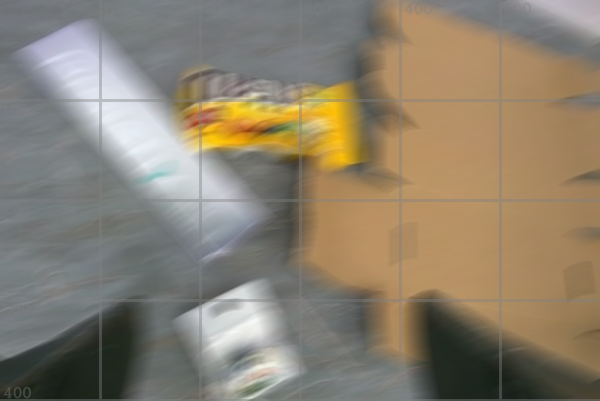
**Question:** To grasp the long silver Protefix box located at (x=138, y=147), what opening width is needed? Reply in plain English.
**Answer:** That'd be about 52 mm.

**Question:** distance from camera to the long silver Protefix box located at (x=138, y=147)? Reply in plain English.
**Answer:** Approximately 300 mm.

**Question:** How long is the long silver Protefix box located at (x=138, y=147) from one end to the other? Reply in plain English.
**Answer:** 167 mm.

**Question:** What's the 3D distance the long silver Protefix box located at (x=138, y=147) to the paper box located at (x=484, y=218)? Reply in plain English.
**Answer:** I get 284 mm.

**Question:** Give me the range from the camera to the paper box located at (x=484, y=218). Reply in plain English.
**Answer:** It's 423 mm away.

